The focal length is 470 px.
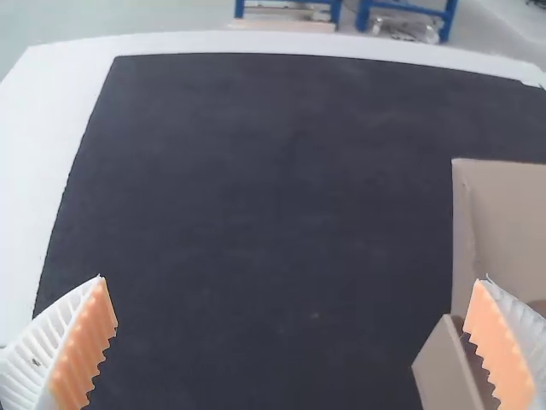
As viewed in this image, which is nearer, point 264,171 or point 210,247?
point 210,247

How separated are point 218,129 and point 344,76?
12.26 inches

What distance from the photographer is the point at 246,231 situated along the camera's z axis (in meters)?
0.52

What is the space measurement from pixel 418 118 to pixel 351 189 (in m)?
0.26

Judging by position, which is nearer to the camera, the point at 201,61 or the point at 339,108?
the point at 339,108

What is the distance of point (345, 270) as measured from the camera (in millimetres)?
500

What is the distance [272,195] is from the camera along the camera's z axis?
57.8cm

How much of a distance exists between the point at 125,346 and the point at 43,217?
21.6 cm

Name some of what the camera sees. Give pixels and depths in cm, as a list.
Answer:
- box (499, 231): 36.1 cm

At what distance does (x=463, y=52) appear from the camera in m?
1.10

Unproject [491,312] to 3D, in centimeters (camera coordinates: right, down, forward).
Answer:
(5.2, 2.6, 11.2)

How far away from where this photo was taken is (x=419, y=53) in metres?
1.03

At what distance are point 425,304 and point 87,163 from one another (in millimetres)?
462

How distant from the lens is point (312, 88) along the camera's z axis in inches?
31.70

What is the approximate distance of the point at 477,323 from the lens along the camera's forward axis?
0.12m

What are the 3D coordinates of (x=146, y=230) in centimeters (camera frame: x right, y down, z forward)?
(-16.6, 1.9, 50.6)

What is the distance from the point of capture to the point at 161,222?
518 mm

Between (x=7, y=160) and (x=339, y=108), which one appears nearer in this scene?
(x=7, y=160)
